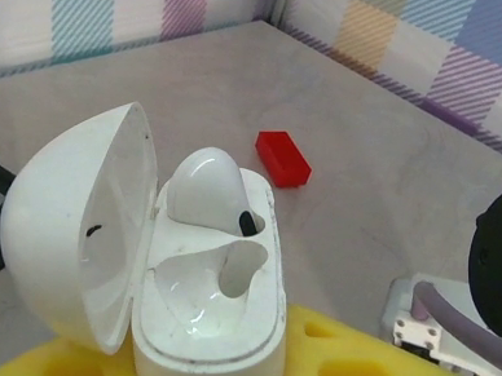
<question>Pushing the lid in a straight line until it touches the small red plastic brick at (289, 171): which way does the lid travel in the camera's view, right or left? Return JSON.</question>
<answer>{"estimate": "right"}</answer>
<question>For the quickest grab of the lid, should the gripper parked at the left or right edge of the picture be used? Return JSON.</question>
<answer>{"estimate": "left"}</answer>
<question>Which side border of the image, left or right, has less space between it and the charging case at (98, 261)? Return JSON.</question>
<answer>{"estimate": "left"}</answer>
<question>Starting at the camera, which would the arm touch after the longer straight move, the lid or the small red plastic brick at (289, 171)? Return JSON.</question>
<answer>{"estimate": "the small red plastic brick"}</answer>
<question>Suppose a lens blur is added that grows stronger with distance from the camera. Which of the lid or the small red plastic brick at (289, 171) would be less blurred? Return JSON.</question>
<answer>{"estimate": "the lid"}</answer>
